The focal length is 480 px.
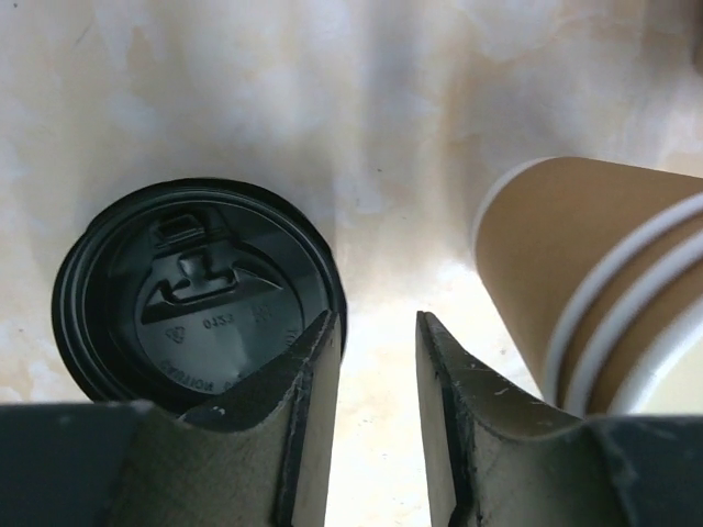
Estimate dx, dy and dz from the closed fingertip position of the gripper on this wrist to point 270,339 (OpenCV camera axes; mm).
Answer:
(-37, 8, 24)

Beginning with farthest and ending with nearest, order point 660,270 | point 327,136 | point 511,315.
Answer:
point 327,136
point 511,315
point 660,270

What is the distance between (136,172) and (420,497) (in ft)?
0.70

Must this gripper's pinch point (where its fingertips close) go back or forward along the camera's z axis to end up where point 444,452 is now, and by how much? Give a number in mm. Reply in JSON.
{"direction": "back", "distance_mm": 67}

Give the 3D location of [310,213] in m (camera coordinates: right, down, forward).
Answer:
(-0.016, -0.019, 0.183)

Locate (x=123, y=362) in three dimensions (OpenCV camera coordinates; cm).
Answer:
(-7.9, 3.5, 16.9)

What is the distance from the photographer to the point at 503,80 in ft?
0.56

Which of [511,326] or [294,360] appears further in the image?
[511,326]

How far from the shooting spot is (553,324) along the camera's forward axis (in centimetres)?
11.1

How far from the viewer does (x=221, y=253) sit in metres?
0.16

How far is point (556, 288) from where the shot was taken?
11.5 cm

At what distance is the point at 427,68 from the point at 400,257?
7.3cm

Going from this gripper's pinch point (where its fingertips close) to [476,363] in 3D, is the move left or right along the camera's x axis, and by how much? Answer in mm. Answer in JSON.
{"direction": "right", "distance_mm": 18}

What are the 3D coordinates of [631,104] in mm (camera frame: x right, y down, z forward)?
(110, -62, 179)

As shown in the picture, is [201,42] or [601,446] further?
[201,42]

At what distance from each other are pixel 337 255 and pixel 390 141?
0.05m

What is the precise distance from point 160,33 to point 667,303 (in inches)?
6.27

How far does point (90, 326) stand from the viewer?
6.36 inches

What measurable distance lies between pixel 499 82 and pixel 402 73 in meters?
0.04

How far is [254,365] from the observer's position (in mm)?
176

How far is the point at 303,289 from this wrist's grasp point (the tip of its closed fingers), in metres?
0.03

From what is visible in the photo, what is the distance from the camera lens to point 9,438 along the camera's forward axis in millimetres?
33

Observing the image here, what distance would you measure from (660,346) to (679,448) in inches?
2.32

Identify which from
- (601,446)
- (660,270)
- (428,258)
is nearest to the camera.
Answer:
(601,446)

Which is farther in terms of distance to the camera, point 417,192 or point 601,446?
point 417,192

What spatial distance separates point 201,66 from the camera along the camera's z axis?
0.519 feet

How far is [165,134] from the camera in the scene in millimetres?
166
